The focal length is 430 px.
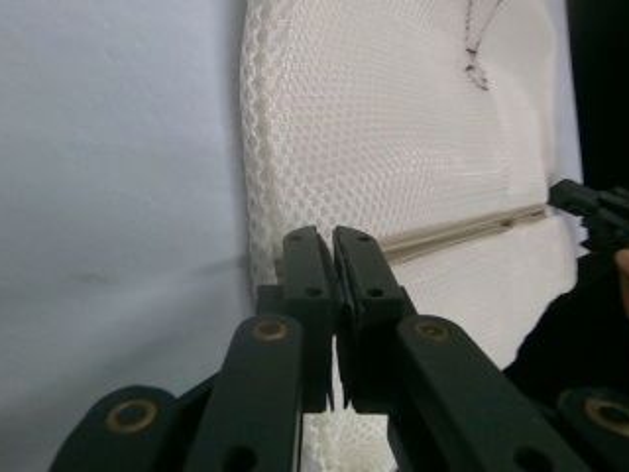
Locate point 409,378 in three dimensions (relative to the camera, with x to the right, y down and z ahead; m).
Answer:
(0.014, 0.021, 0.065)

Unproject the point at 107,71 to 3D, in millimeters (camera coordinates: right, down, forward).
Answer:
(-47, -37, 93)

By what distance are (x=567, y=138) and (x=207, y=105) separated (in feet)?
1.684

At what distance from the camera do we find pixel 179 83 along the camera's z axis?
108mm

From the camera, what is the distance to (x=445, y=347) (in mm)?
66

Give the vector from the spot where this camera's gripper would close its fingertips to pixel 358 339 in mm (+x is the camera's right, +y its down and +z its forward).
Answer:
(6, 11, -36)

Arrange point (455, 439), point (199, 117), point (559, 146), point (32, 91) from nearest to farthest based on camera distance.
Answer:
point (455, 439)
point (32, 91)
point (199, 117)
point (559, 146)

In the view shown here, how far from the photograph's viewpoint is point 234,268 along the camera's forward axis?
12.1 centimetres

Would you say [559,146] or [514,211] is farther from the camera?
[559,146]

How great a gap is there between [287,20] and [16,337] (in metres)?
0.107

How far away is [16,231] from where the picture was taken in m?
0.078

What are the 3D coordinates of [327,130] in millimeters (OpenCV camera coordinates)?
(4, -39, 158)

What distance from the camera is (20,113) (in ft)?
0.259

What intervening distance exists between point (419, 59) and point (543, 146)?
0.238 metres

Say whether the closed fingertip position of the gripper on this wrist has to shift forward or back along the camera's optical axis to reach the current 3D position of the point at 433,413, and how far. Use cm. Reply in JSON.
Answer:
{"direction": "back", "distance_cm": 5.6}

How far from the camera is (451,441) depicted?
0.173ft

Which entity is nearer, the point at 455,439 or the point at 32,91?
the point at 455,439

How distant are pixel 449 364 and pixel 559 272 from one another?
0.412m

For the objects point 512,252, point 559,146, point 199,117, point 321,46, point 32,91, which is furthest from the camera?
point 559,146

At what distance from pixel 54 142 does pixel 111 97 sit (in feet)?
0.057

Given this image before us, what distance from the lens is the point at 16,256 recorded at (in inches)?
3.08

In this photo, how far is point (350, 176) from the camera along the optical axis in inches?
6.55

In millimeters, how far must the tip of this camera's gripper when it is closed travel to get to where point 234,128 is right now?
47

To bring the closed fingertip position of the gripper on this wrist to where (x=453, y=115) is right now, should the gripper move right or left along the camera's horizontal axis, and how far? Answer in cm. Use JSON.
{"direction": "right", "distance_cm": 7.8}

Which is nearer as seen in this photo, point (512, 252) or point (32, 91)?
point (32, 91)

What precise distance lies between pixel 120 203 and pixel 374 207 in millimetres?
107

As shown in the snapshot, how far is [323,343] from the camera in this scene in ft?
0.256
